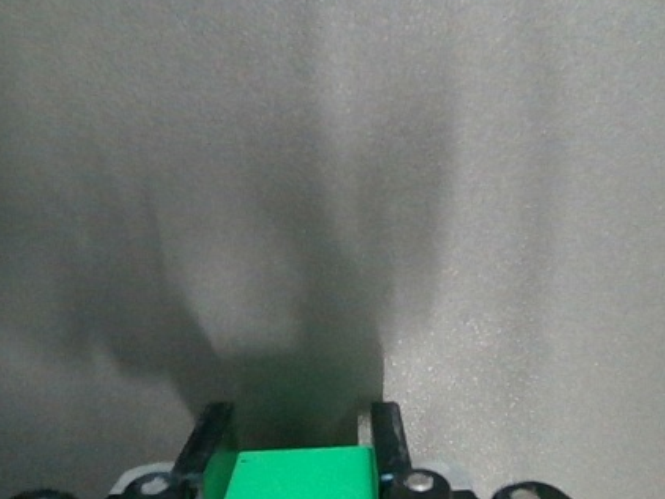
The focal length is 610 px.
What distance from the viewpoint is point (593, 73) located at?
0.147m

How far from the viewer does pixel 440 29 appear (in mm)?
142

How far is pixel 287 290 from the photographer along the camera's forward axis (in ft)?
0.524

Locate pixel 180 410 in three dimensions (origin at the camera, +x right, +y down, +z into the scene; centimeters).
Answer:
(-4.1, 4.4, 16.8)

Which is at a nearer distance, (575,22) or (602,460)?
(575,22)

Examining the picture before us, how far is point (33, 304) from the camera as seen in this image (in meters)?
0.157

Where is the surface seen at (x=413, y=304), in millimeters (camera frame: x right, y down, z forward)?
(22, 15, 163)

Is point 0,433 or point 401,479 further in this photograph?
point 0,433

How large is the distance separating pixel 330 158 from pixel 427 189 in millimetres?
26

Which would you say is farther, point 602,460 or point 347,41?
point 602,460

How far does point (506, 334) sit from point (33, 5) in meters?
0.142

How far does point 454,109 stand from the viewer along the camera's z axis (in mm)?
148

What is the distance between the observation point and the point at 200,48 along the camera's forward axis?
5.53 inches

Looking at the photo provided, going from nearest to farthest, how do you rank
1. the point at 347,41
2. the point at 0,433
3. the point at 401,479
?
1. the point at 401,479
2. the point at 347,41
3. the point at 0,433

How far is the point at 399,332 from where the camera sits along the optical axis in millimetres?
165

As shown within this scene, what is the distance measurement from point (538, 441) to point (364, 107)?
0.357 feet

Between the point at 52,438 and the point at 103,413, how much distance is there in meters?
0.016

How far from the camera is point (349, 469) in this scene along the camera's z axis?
144 mm

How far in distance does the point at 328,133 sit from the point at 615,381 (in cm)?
10.8

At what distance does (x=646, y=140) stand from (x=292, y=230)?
0.306ft

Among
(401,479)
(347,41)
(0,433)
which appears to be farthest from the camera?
(0,433)

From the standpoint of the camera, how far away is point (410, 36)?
14.2cm

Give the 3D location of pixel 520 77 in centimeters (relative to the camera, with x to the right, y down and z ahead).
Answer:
(4.6, -4.2, 14.7)
